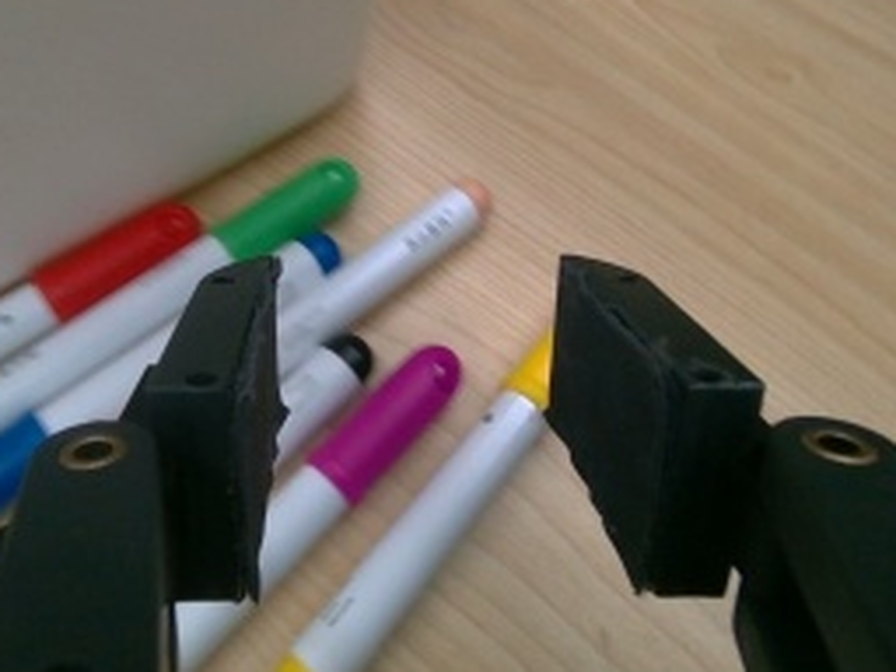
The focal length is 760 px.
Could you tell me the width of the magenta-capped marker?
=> 1.5 cm.
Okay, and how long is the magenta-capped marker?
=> 4.5 cm.
